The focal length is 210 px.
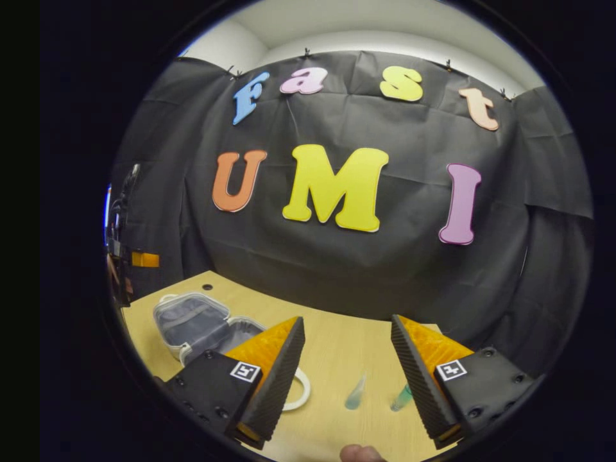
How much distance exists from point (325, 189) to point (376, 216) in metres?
0.22

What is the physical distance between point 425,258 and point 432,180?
0.33 m

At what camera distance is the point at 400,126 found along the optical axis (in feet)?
2.25

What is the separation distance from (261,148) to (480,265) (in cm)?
105.3

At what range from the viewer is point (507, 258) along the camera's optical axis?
0.57m

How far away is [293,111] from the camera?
0.77m

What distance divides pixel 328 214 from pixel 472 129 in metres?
0.75

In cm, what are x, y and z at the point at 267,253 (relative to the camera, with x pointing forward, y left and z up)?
(85.2, 16.8, -10.1)

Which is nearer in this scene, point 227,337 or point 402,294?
point 227,337

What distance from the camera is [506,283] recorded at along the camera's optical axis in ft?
1.87

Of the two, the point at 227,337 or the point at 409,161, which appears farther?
the point at 409,161

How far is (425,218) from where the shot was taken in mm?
669

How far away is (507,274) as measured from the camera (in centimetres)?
56.7

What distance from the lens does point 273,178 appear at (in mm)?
821

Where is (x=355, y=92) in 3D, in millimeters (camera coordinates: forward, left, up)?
(719, -165, 691)

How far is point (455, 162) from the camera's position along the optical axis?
0.63m

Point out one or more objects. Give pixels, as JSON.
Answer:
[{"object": "counter", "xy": [348, 359]}]
